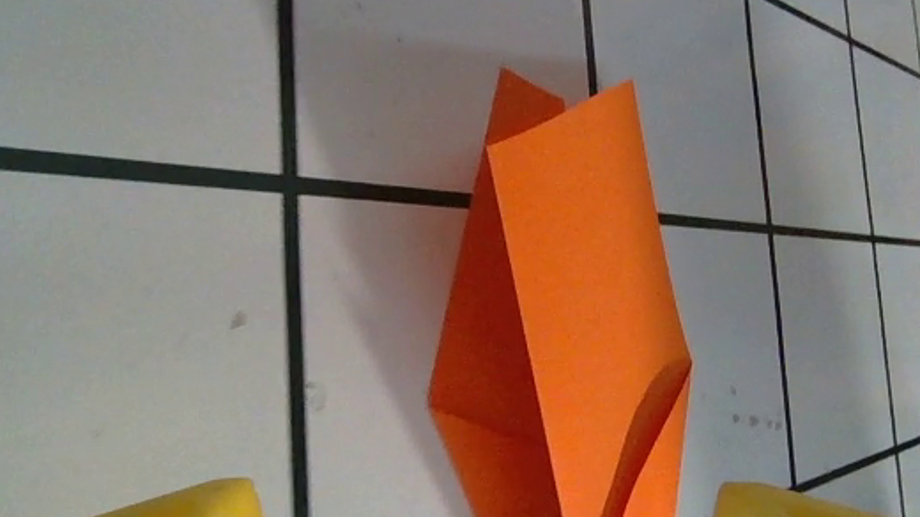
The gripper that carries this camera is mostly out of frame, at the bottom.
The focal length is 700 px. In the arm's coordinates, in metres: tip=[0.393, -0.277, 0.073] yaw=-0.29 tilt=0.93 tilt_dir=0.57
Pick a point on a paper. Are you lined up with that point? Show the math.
Paper: pixel (575, 379)
Spot straight below the gripper: (283, 475)
Gap right in the picture ≈ 0.066 m
Gap up in the picture ≈ 0.020 m
Picture right, in the arm's axes = (cos(yaw), sin(yaw)) = (cos(-0.29), sin(-0.29)) = (0.958, -0.286)
Picture up, in the arm's axes = (-sin(yaw), cos(yaw)) = (0.286, 0.958)
Move = gap right * picture right + gap up * picture up = 0.066 * (0.958, -0.286) + 0.020 * (0.286, 0.958) = (0.069, 0.000) m
Goal = tip + move = (0.393, -0.277) + (0.069, 0.000) = (0.462, -0.277) m
Length of the move = sqrt(0.069^2 + 0.000^2) = 0.069 m
Lined up (within 0.02 m)? 0.069 >= 0.02, so no
